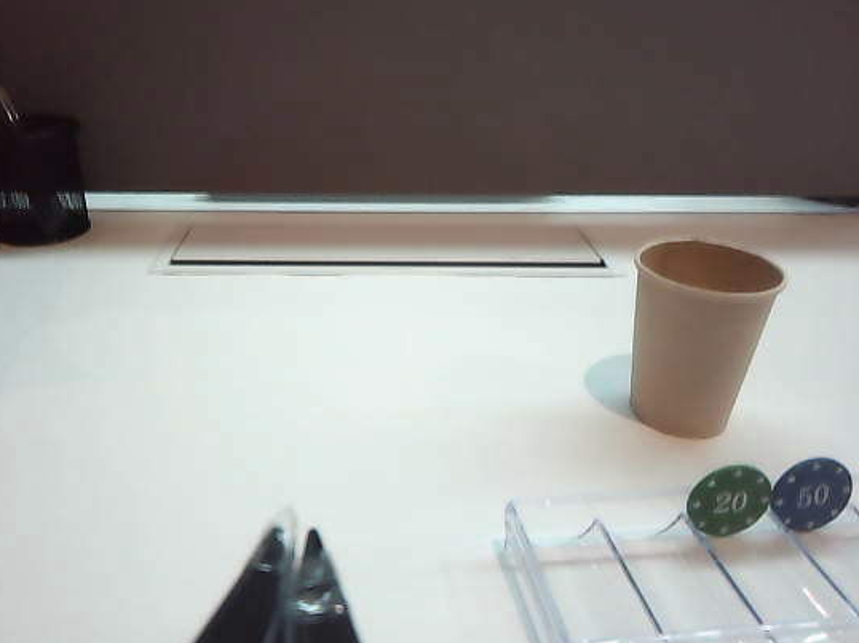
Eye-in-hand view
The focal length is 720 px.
Operator: What's the distance from my viewpoint to the green chip at pixel (728, 498)?
Robot: The distance between the lens and the green chip at pixel (728, 498) is 31.6 centimetres.
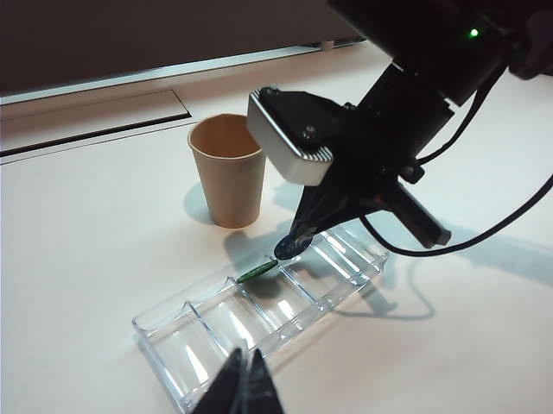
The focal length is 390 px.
Operator: What's the distance from my viewpoint to the cup at pixel (231, 185)?
Robot: The distance between the lens and the cup at pixel (231, 185) is 34.6 centimetres.
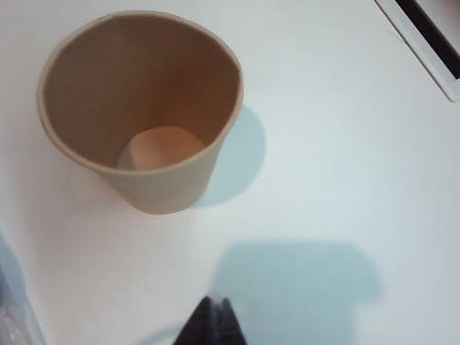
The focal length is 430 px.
Operator: What's the distance from my viewpoint to the paper cup at pixel (141, 88)?
Robot: The distance between the lens and the paper cup at pixel (141, 88) is 21.8 centimetres.
